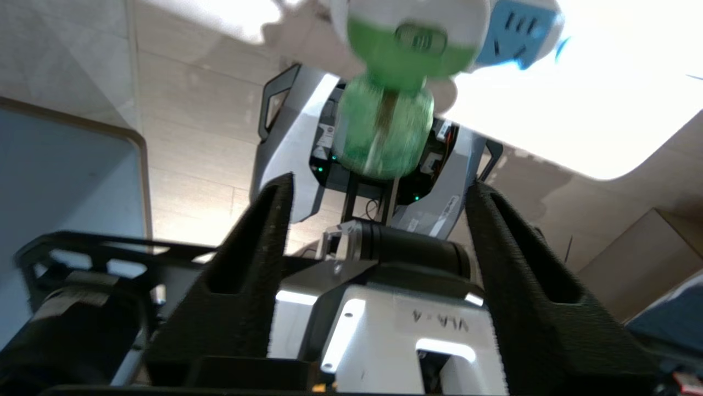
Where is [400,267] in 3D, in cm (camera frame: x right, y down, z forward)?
(5.3, 7.1, 39.2)

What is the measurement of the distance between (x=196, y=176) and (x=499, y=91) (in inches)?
47.18

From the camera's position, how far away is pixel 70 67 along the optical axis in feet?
3.284

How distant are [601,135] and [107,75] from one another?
120.4cm

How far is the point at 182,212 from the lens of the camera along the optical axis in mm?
1366

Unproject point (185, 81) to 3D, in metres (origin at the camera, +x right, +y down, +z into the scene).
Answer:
(-0.479, -0.347, 1.018)

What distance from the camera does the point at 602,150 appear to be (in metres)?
0.271

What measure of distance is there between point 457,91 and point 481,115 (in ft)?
0.092

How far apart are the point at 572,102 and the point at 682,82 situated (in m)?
0.069

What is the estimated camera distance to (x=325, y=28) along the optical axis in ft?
0.722

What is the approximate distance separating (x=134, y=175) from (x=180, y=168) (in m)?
0.145

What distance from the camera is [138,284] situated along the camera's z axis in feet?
1.137

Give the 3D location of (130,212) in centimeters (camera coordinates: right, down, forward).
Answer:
(-77.0, 3.3, 122.9)

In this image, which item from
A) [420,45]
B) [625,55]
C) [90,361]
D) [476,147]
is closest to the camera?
[420,45]

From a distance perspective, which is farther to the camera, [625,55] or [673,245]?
[673,245]

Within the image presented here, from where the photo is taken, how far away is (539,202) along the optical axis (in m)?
1.211

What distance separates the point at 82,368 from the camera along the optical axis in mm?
296

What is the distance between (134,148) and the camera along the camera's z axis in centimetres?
116.4

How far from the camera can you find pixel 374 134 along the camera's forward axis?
0.494 ft

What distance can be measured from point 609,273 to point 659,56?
4.171 ft

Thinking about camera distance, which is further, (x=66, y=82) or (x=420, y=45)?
(x=66, y=82)

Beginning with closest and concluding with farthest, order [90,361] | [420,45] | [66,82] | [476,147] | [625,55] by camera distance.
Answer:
[420,45] < [625,55] < [90,361] < [476,147] < [66,82]

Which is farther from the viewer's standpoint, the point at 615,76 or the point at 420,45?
the point at 615,76
